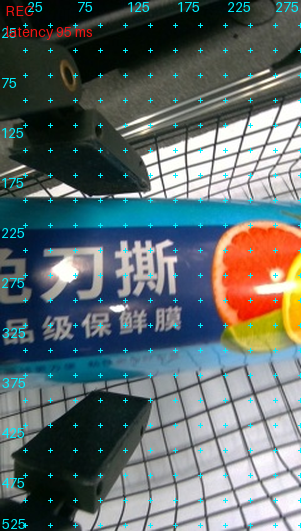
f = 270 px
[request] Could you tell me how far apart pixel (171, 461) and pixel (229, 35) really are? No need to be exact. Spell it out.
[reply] One hundred fifty-one centimetres
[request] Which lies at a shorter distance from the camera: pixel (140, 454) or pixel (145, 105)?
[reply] Pixel (140, 454)
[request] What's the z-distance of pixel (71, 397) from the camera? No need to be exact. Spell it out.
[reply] Sixteen centimetres
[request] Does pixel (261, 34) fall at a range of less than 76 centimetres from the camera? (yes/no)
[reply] No
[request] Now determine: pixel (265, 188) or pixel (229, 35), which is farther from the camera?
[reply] Pixel (229, 35)
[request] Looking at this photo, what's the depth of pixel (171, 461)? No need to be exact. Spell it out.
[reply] Fourteen centimetres
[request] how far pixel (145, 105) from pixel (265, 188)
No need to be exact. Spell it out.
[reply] One hundred seven centimetres
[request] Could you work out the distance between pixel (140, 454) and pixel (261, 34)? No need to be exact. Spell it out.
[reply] One hundred fifty-two centimetres
